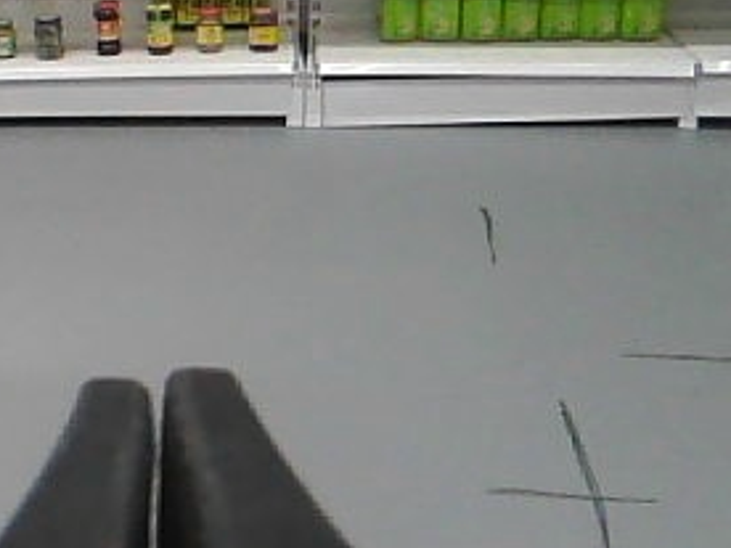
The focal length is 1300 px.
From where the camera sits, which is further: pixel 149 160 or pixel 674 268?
pixel 149 160

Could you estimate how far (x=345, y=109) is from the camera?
3.217m

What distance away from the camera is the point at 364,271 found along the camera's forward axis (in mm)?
2450

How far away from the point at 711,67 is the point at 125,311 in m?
1.640

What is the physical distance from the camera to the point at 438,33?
3343mm

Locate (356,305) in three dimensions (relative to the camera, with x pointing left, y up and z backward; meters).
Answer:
(0.017, -0.056, -2.318)

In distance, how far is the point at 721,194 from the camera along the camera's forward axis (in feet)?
9.405

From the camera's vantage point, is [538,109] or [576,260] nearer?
[576,260]

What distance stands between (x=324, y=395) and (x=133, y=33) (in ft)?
5.551

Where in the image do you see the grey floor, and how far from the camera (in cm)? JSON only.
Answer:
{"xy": [401, 297], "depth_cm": 234.7}

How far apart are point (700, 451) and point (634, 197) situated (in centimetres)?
98.3

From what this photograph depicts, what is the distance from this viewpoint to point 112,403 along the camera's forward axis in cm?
14.3

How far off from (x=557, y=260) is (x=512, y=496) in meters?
0.789

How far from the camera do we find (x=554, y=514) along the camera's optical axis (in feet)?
5.843

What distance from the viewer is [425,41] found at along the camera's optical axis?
335.9 cm

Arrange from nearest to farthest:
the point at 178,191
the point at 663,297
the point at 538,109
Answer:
the point at 663,297 → the point at 178,191 → the point at 538,109

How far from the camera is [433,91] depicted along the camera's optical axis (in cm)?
320.3

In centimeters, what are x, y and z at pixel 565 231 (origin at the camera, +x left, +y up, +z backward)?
(-38.4, 8.6, -265.7)
